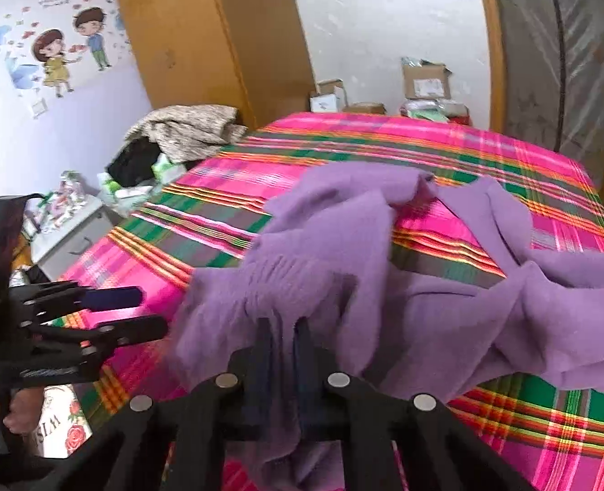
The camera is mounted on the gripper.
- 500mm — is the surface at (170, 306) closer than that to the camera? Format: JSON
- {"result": true}
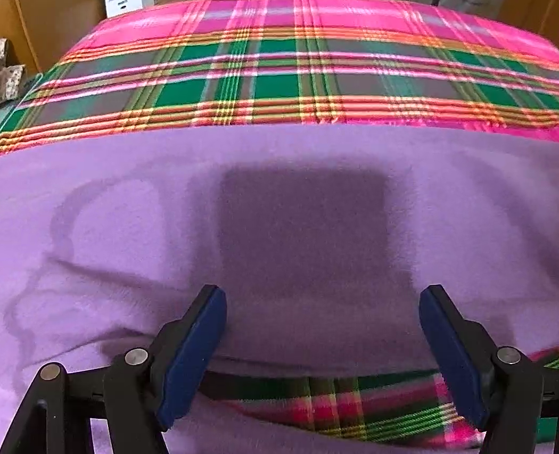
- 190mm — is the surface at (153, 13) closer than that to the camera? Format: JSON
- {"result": false}
